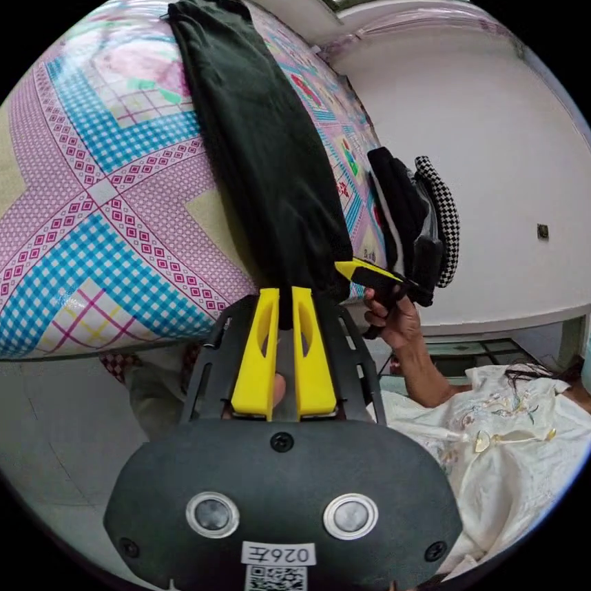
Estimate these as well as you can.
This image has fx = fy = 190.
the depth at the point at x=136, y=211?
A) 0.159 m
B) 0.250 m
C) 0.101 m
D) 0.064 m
C
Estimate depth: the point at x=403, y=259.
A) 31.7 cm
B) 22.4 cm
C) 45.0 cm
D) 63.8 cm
D
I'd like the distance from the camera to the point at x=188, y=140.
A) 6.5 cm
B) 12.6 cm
B
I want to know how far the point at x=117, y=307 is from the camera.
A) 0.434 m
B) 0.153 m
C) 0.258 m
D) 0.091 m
D
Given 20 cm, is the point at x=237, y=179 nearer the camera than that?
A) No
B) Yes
B
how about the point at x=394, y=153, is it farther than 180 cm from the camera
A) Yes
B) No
B
